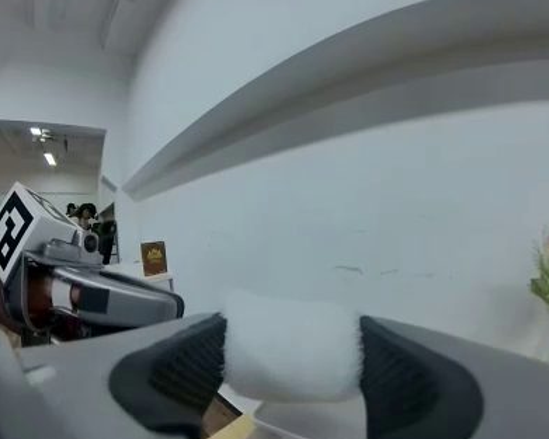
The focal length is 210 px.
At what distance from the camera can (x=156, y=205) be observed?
4.939 ft

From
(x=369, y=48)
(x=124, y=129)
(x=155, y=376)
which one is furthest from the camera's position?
(x=124, y=129)

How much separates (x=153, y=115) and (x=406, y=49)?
1.296 metres

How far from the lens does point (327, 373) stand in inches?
3.00

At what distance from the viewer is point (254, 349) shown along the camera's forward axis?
0.271ft

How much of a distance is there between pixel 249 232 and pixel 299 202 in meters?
0.250

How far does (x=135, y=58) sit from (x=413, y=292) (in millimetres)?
3246

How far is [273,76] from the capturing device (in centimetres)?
49.8

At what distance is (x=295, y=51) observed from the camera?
0.411 m

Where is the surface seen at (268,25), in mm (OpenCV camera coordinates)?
(-25, -543, 467)

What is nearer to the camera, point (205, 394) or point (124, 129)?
point (205, 394)

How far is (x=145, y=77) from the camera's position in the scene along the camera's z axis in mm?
1378

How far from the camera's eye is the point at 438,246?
1.248ft

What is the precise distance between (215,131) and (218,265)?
0.588m

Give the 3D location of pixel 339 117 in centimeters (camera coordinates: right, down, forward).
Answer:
(17.5, -28.3, 53.0)

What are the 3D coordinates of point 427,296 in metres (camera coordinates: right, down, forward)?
(0.340, 0.178, 0.395)

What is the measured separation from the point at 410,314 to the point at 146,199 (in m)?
1.947

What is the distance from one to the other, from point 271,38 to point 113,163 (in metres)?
2.154

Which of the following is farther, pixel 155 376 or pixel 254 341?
pixel 254 341

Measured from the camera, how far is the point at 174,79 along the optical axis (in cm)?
90.6

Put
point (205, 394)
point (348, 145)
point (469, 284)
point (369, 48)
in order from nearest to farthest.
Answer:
1. point (205, 394)
2. point (469, 284)
3. point (369, 48)
4. point (348, 145)

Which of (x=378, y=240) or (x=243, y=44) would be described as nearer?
(x=378, y=240)

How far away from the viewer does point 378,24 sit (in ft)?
0.979
